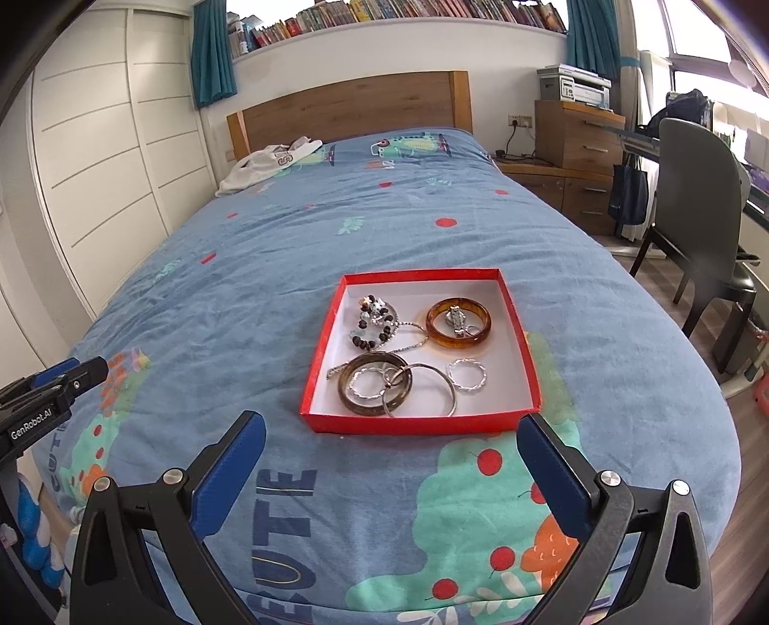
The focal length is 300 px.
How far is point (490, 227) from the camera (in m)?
0.529
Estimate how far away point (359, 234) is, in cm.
56.5
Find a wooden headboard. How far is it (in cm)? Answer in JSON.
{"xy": [388, 103], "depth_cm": 140.0}
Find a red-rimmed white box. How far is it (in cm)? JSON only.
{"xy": [508, 395], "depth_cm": 26.1}
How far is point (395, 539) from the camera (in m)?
0.182
